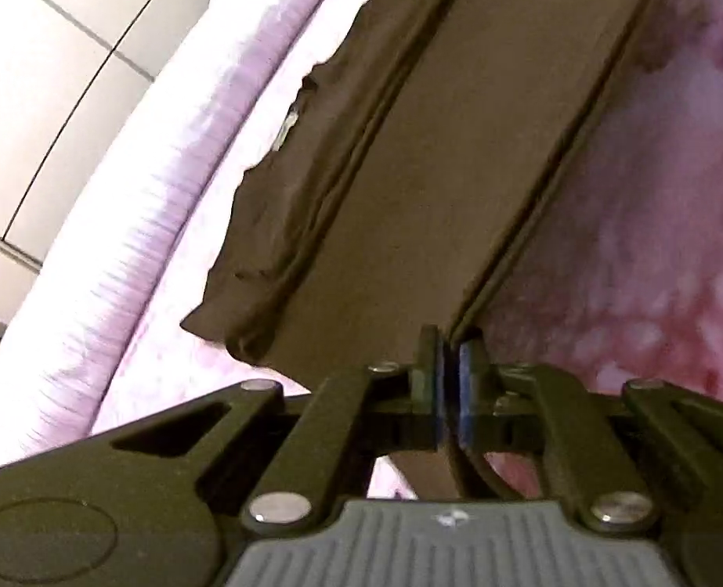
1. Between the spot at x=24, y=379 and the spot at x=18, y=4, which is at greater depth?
spot at x=18, y=4
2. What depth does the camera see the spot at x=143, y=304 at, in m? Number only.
0.929
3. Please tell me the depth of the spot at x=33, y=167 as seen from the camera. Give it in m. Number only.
2.056
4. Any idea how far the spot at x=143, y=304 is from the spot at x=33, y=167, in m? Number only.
1.565
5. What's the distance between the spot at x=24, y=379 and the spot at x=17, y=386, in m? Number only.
0.026
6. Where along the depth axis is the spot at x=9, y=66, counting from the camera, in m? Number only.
1.912
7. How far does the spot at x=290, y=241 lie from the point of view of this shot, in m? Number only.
0.587
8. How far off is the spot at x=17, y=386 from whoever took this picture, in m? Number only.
0.924
